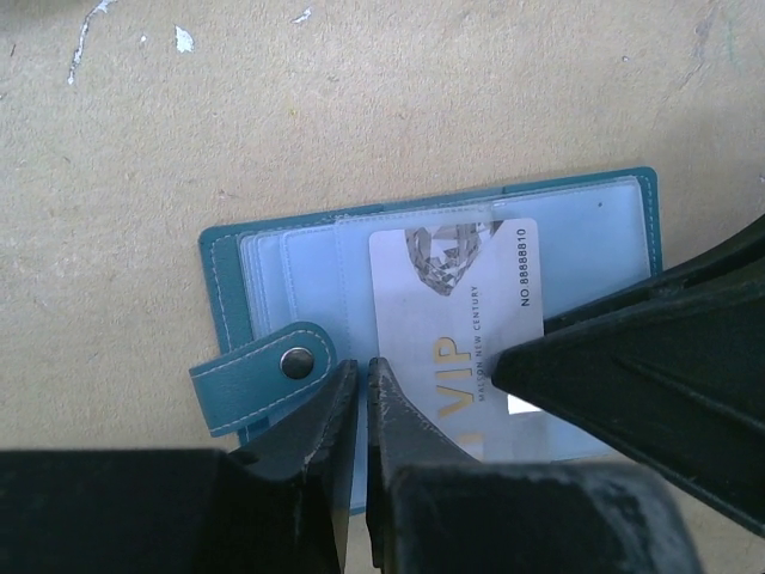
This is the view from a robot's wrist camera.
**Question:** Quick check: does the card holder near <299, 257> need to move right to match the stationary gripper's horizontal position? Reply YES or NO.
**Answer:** YES

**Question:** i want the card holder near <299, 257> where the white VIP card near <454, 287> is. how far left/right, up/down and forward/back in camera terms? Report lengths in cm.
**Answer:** right: 4.9, down: 0.9, forward: 0.7

